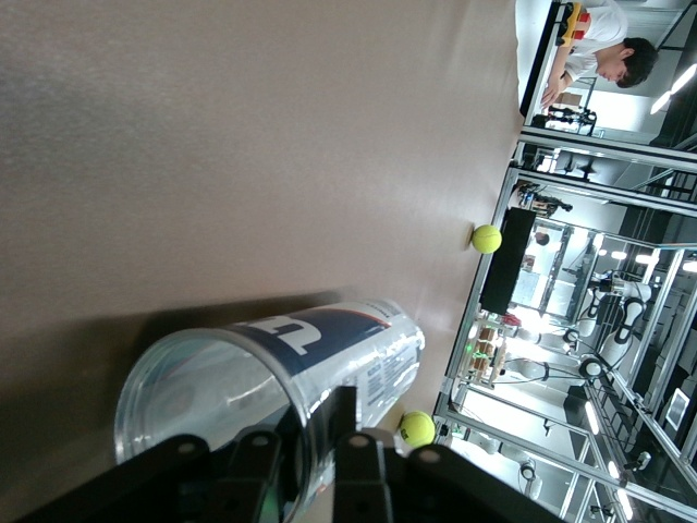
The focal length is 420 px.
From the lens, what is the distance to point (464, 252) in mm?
955

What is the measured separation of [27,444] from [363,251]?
247mm

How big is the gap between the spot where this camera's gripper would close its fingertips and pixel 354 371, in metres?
0.024

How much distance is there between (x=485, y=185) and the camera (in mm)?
970

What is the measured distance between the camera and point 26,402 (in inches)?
4.59

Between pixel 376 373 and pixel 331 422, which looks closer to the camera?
pixel 331 422

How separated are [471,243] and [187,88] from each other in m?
0.975

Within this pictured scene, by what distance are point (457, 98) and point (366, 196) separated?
0.255 metres

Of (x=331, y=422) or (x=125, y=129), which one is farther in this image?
(x=331, y=422)

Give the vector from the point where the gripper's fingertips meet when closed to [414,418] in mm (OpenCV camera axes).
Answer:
(132, 234, 653)

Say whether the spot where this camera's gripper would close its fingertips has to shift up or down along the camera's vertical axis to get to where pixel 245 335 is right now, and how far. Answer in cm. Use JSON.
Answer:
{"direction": "up", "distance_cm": 3.9}

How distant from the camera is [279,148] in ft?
0.633

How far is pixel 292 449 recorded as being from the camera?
128mm

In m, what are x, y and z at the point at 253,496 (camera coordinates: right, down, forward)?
(-0.021, 0.048, 0.087)

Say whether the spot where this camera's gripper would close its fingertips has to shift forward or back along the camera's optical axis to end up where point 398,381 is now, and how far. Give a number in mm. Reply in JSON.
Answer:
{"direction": "forward", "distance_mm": 46}

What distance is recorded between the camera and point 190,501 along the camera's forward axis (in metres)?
0.107

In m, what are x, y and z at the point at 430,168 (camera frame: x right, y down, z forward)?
(0.086, -0.107, 0.463)

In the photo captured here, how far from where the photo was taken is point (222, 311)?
18.8 centimetres

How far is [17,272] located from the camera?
4.12 inches

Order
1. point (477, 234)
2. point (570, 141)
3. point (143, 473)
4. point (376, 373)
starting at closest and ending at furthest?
point (143, 473), point (376, 373), point (477, 234), point (570, 141)

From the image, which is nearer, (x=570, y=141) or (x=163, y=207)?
(x=163, y=207)

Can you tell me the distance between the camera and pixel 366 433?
120mm

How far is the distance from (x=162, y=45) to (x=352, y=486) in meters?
0.130

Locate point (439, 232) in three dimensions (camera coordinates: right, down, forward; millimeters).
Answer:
(128, -49, 619)

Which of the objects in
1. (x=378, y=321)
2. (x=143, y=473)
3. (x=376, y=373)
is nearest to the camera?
(x=143, y=473)

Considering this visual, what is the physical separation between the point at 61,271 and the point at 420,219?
0.410 metres

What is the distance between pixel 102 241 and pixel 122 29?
0.058 meters
